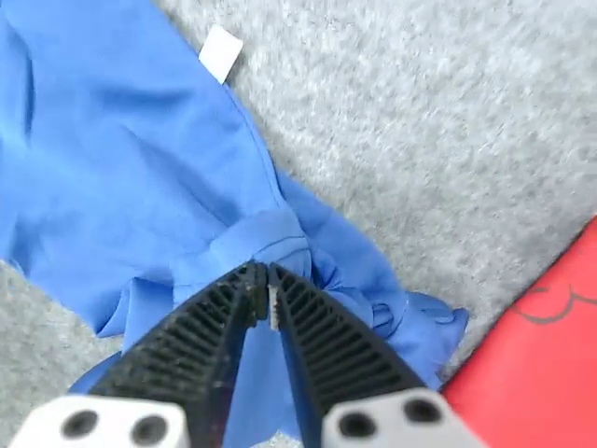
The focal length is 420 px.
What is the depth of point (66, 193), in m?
0.191
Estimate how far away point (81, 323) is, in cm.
21.7
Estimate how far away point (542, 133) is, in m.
0.189
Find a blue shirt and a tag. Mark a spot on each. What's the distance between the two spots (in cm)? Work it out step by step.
Blue shirt: pixel (131, 168), depth ≈ 18.6 cm
Tag: pixel (221, 52), depth ≈ 18.2 cm
Gap across the image ≈ 6.3 cm
Depth gap = 18.6 - 18.2 = 0.4 cm
Distance = √(gap across the image² + depth gap²) = √(6.3² + 0.4²) = 6.3 cm
